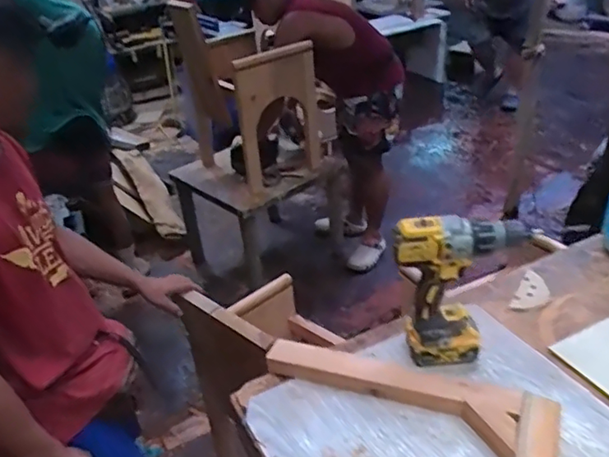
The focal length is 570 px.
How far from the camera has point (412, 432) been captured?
867 millimetres

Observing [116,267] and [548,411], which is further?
[116,267]

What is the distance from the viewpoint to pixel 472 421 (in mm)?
855

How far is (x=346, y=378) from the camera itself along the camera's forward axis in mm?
963

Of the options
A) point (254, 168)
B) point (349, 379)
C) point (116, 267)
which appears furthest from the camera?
point (254, 168)

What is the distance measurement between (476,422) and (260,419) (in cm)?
33.5

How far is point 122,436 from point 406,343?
598 millimetres

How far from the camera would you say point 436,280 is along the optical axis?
0.925 meters

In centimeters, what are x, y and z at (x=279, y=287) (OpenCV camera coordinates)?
(-8.4, 19.3, 186.4)

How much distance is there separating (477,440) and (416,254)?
0.938 feet

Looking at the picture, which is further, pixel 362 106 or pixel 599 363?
pixel 362 106

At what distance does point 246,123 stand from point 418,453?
2.037m

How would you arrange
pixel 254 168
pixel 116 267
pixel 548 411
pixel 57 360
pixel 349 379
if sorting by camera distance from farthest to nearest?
pixel 254 168
pixel 116 267
pixel 57 360
pixel 349 379
pixel 548 411

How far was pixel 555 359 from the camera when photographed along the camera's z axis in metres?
1.017

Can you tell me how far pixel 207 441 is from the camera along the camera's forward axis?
2.083 metres

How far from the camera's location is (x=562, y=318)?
3.525 ft

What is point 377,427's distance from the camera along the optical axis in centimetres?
88.3

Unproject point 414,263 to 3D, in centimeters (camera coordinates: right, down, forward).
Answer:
(17.1, 5.4, 89.1)

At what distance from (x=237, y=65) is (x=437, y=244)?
67.81 inches

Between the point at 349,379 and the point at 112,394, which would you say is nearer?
the point at 349,379

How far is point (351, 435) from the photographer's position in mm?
874

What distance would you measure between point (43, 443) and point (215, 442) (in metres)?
1.040

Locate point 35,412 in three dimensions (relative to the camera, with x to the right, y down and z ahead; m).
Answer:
(-0.497, 0.340, 1.038)
